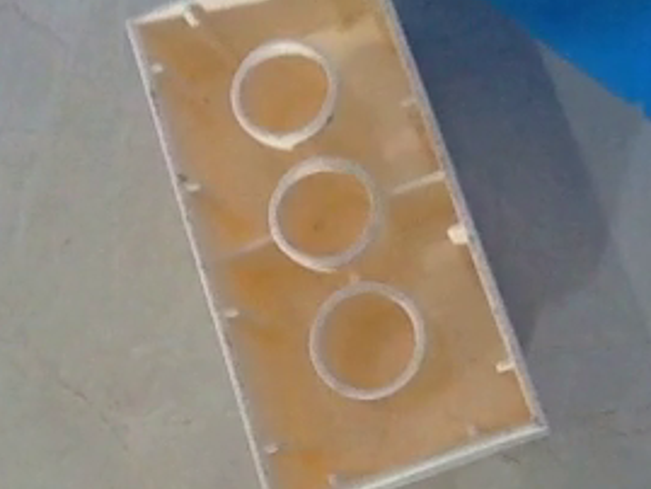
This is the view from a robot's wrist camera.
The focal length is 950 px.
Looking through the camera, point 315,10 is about 11.7 cm away.
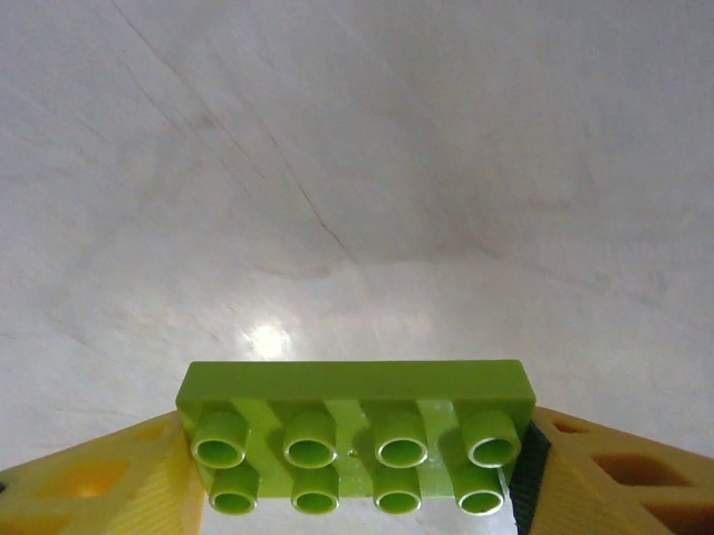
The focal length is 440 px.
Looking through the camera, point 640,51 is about 11.0 cm away.
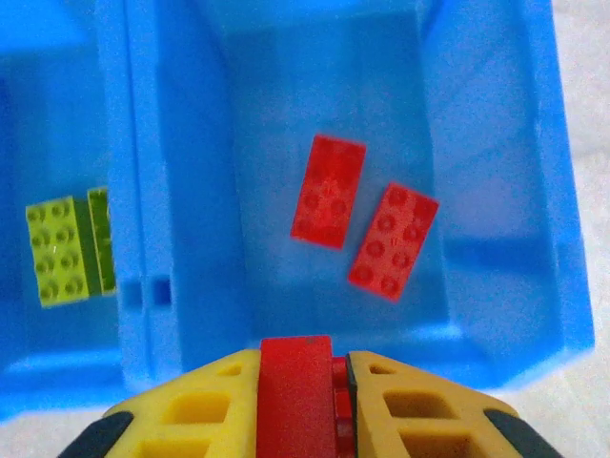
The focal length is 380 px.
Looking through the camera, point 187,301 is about 14.4 cm away.
